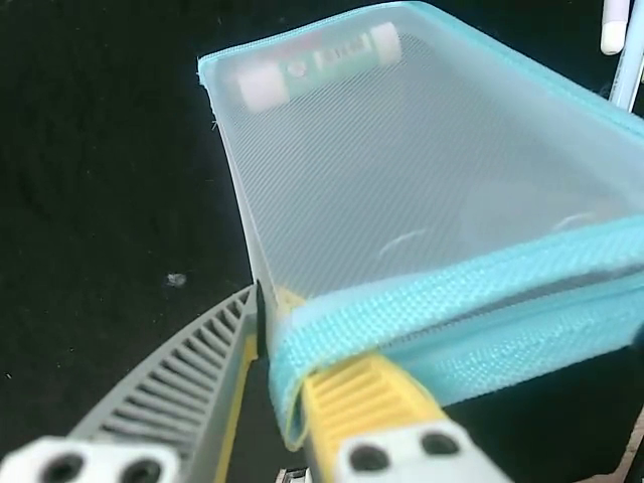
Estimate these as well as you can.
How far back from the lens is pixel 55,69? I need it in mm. 337 mm
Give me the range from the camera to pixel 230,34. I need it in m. 0.318 m
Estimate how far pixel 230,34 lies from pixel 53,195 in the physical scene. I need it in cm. 17.2 cm
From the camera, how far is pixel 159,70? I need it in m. 0.323 m
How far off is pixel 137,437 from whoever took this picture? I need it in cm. 8.4 cm
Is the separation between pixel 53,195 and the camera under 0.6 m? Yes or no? yes
